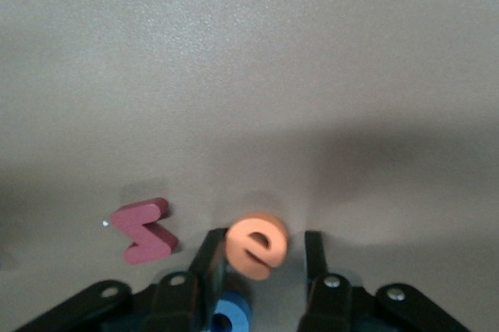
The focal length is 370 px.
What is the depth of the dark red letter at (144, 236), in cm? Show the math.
Real span ≈ 2.6 cm
Edges: (136, 203), (151, 260)
Span in the image = √((151 - 136)² + (260 - 203)²) = 59 px
Depth = focal length · real span / span in the image = 370 · 2.6 / 59 = 16.3 cm
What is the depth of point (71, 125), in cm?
15.7
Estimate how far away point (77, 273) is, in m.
0.164
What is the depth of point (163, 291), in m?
0.110
